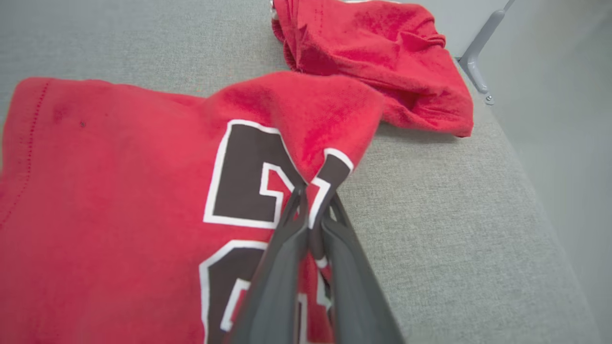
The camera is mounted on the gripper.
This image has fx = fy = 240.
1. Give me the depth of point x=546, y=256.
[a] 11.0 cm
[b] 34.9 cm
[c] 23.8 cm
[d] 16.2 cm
d
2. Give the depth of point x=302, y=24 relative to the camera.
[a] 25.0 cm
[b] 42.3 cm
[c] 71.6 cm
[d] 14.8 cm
d
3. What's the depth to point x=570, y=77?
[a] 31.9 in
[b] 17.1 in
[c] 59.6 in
b
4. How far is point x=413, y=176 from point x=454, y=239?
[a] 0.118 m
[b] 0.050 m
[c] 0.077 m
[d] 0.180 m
b
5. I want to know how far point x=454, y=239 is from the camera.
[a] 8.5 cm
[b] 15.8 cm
b
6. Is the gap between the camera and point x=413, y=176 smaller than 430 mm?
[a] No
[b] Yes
b
